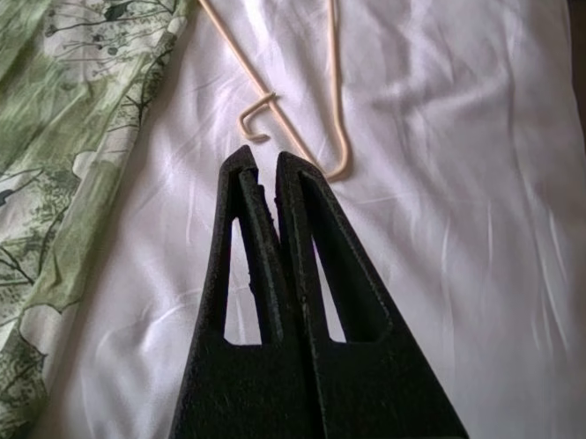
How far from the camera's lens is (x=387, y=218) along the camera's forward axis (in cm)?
33.0

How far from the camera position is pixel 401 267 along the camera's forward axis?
321mm

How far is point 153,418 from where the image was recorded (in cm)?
27.6

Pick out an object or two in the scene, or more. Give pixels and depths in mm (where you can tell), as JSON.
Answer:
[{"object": "hanger", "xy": [331, 62]}, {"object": "bed", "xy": [457, 180], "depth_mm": 349}]

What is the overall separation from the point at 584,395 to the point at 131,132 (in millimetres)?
281

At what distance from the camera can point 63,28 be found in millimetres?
368

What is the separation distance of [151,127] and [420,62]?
0.18 meters

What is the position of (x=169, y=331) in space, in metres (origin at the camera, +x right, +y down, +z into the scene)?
(-0.064, 0.057, 0.289)

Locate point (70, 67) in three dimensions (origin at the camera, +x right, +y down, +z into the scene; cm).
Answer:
(-14.5, -10.0, 35.3)

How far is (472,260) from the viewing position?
328 mm

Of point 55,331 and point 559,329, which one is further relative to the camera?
point 559,329

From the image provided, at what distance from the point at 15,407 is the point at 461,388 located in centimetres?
21.7

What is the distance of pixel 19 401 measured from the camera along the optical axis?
25.8cm

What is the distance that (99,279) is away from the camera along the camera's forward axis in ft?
0.96

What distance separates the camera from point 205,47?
1.237ft

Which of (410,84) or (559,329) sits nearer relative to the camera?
(559,329)

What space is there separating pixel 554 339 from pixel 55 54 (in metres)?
0.34

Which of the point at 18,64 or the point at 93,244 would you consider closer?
the point at 93,244
